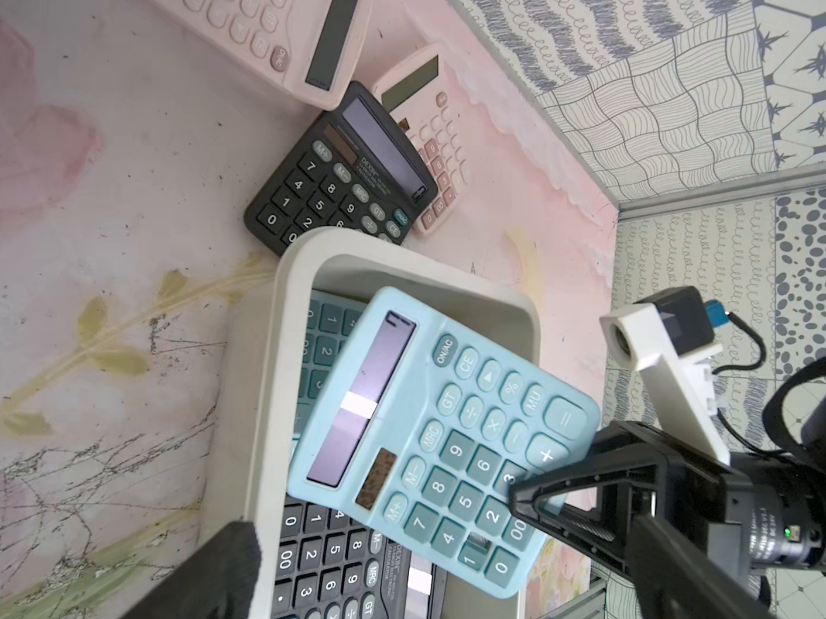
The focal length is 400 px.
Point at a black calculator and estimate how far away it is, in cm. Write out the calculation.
Position in the image: (352, 178)
Endpoints: (293, 149), (404, 236)
Size in pixels = √((404 - 293)² + (236 - 149)²) = 141 px
Actual size ≈ 11.6 cm
Distance = focal length × actual size / size in pixels = 400 × 11.6 / 141 = 32.9 cm
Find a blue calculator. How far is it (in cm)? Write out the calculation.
Position in the image: (437, 419)
Endpoints: (395, 539), (494, 342)
Size in pixels = √((494 - 395)² + (539 - 342)²) = 220 px
Actual size ≈ 11.7 cm
Distance = focal length × actual size / size in pixels = 400 × 11.7 / 220 = 21.3 cm
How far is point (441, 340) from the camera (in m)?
0.218
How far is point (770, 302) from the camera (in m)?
0.702
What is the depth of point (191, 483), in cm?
27.0
